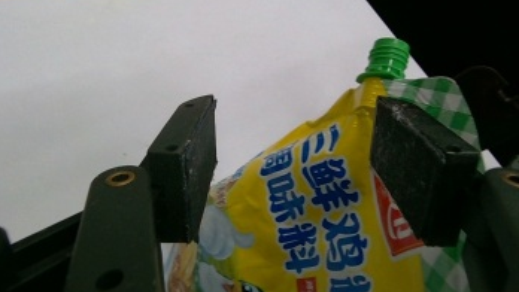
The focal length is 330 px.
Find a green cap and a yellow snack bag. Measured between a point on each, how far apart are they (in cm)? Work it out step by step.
Green cap: at (388, 57), depth: about 13.4 cm
Yellow snack bag: at (304, 233), depth: about 14.5 cm
Difference in the image plane: about 8.4 cm
Depth difference = 14.5 - 13.4 = 1.1 cm
Distance = sqrt(difference in the image plane^2 + depth difference^2) = sqrt(8.4^2 + 1.1^2) = 8.5 cm
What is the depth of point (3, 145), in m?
0.207
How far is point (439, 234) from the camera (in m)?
0.074
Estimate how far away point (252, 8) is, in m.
0.417
